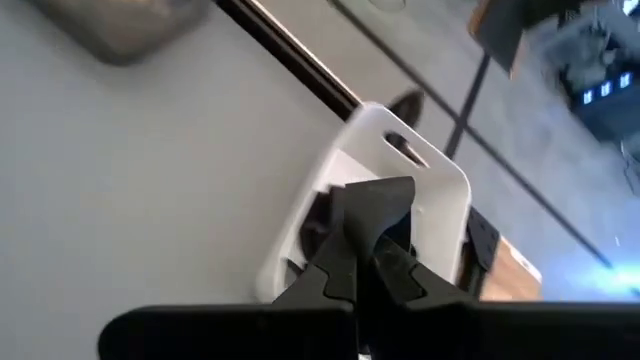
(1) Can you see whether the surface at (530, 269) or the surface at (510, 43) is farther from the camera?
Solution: The surface at (510, 43)
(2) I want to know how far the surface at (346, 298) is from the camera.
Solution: Around 6.0 cm
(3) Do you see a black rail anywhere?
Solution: Yes
